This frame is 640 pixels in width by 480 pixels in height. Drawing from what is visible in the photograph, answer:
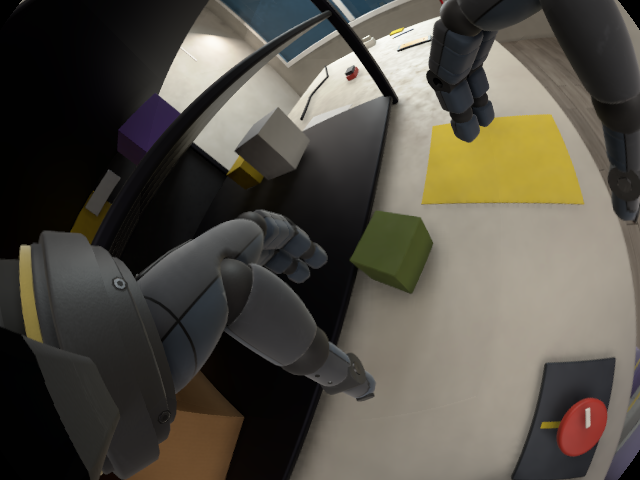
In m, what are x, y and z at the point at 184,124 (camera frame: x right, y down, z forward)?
(-0.130, -0.111, 0.175)

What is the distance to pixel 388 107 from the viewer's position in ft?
1.835

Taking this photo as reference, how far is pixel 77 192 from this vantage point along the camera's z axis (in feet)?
1.760

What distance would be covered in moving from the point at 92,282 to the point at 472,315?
339mm

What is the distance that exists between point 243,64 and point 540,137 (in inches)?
20.31

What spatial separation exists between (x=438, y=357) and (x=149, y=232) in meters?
1.242

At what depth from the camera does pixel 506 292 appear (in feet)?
0.747

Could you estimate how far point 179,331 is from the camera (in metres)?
0.044

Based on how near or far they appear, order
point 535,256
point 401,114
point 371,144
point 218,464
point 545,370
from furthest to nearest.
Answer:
point 401,114
point 371,144
point 218,464
point 535,256
point 545,370

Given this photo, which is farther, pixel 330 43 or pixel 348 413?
pixel 330 43

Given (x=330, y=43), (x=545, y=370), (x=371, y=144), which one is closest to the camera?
(x=545, y=370)

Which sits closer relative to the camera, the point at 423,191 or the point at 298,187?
the point at 423,191

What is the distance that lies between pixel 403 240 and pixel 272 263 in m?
0.193

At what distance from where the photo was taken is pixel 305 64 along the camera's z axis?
2.840 metres

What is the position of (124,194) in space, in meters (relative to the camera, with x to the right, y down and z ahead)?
(-0.159, -0.037, 0.137)

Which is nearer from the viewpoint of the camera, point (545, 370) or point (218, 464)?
point (545, 370)

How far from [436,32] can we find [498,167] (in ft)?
1.206

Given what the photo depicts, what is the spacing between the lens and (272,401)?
320 millimetres

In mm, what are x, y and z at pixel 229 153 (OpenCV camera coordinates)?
(-1092, -1044, 2505)

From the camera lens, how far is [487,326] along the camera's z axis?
0.739 feet

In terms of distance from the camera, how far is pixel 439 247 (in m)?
0.327

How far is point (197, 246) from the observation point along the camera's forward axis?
68mm

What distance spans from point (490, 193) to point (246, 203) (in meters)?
0.758
